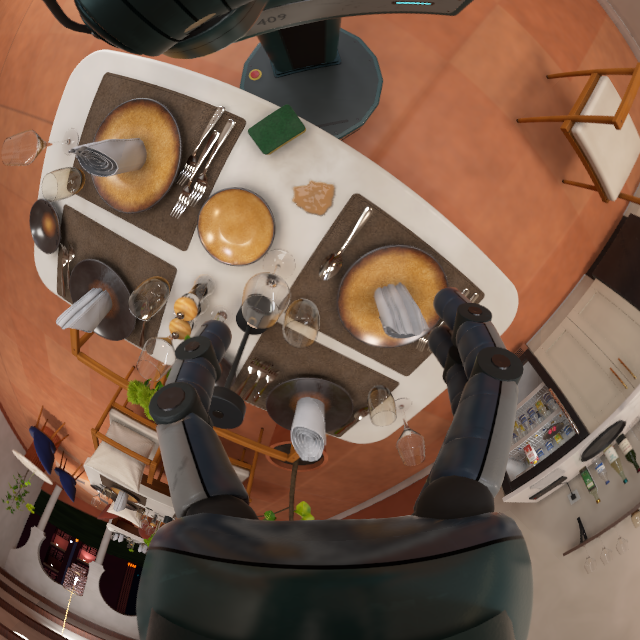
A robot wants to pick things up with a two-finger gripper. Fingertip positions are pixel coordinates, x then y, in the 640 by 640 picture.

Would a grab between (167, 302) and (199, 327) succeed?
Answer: No

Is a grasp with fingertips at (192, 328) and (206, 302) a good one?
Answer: No

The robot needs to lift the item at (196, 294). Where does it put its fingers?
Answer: [[173, 296], [200, 319]]

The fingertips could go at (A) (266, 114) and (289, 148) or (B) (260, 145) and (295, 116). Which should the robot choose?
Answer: A

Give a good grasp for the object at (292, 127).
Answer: [[266, 114], [289, 147]]

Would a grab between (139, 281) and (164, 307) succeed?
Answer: Yes

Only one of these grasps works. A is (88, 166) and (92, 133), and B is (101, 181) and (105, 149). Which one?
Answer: A

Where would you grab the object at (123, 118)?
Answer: [[81, 181], [92, 138]]

